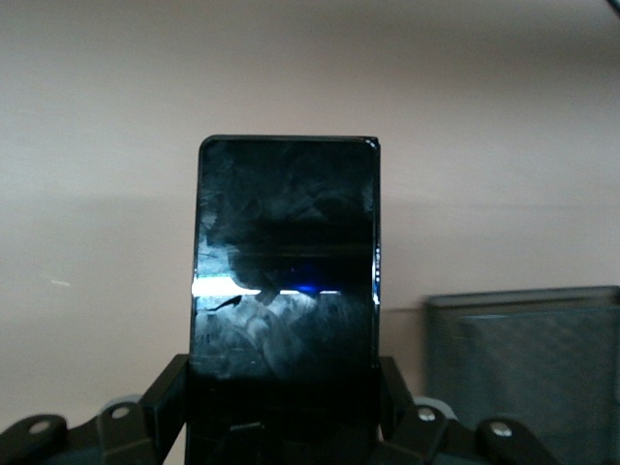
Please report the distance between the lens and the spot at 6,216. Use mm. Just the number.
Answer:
287
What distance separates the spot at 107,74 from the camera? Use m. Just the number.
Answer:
0.295
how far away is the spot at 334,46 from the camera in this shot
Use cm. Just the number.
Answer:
33.1
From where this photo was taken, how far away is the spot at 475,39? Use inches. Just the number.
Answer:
14.1
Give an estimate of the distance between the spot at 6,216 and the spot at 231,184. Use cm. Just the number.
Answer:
25.4
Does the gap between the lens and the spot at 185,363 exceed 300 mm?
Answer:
No
